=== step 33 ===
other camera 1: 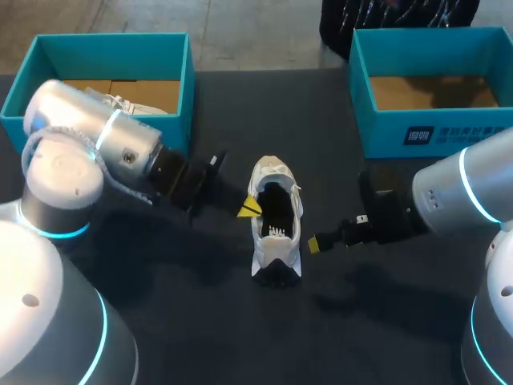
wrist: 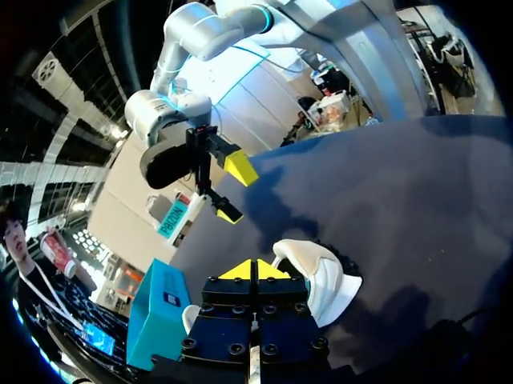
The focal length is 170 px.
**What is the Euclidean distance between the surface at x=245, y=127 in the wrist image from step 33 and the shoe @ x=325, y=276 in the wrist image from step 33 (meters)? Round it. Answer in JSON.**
{"estimate_m": 2.3}

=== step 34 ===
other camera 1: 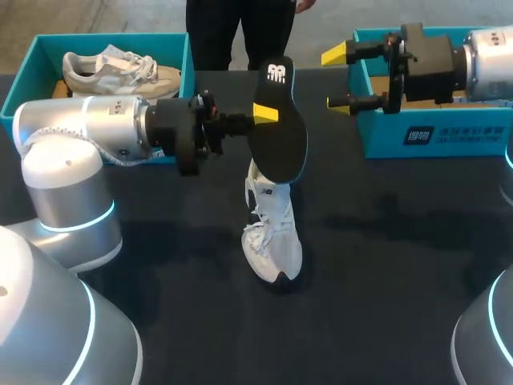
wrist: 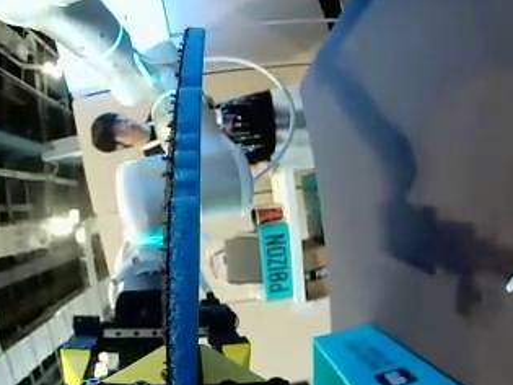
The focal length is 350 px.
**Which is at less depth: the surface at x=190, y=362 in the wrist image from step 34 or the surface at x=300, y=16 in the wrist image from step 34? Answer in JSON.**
{"estimate": "surface at x=190, y=362 in the wrist image from step 34"}

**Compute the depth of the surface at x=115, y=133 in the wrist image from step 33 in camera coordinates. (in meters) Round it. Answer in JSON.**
{"estimate_m": 3.9}

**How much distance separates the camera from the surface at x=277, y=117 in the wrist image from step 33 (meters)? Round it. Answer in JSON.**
{"estimate_m": 2.4}

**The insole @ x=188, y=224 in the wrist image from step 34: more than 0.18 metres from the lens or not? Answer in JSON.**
{"estimate": false}

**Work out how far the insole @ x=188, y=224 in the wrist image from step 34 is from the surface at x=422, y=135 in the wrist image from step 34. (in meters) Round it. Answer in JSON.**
{"estimate_m": 0.5}

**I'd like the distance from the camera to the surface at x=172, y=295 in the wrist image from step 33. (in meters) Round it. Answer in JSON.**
{"estimate_m": 0.4}

